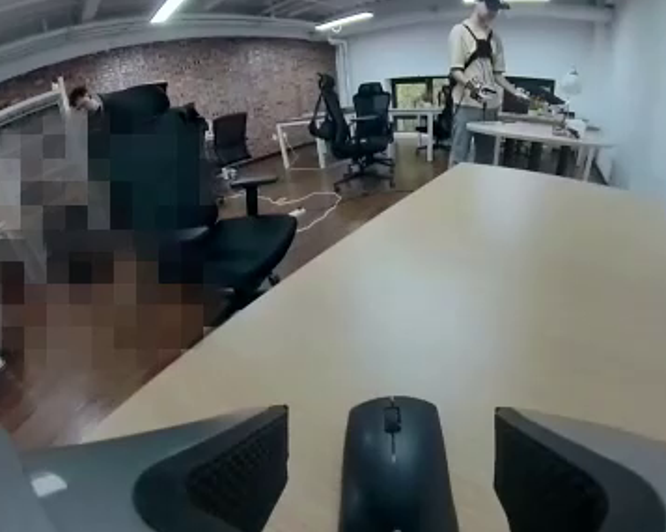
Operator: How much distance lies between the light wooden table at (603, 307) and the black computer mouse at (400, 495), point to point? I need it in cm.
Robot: 26.8 cm
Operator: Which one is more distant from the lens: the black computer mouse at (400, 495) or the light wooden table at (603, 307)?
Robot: It would be the light wooden table.
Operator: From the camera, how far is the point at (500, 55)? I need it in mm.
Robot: Roughly 1655 mm.
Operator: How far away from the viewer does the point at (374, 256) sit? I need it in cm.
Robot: About 35.9 cm.
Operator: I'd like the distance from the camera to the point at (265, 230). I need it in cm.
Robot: Its depth is about 130.2 cm.
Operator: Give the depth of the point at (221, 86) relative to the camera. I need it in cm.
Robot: The point at (221, 86) sits about 452.9 cm away.
